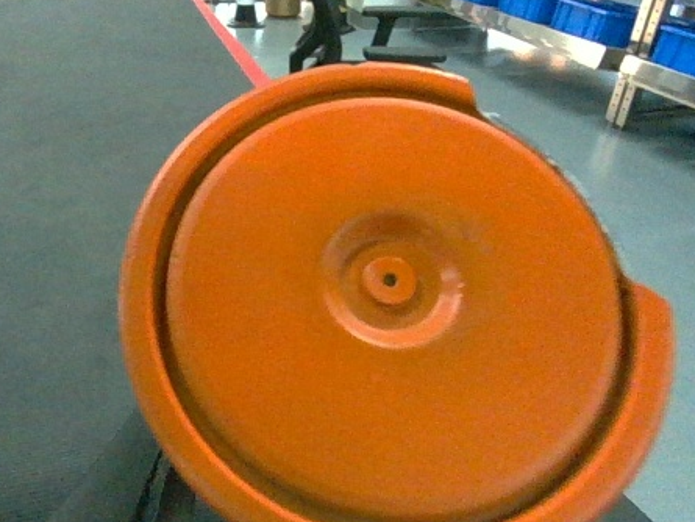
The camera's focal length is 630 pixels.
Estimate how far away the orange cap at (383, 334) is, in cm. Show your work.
Real size ≈ 5.0 cm
Opposite edges: (193, 486), (569, 186)
Size in the image = √((569 − 193)² + (486 − 186)²) = 481 px
Depth = focal length × real size / size in the image = 630 × 5.0 / 481 = 6.5 cm
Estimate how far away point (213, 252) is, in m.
0.07
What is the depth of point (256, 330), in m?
0.07
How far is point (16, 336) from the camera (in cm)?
43.4
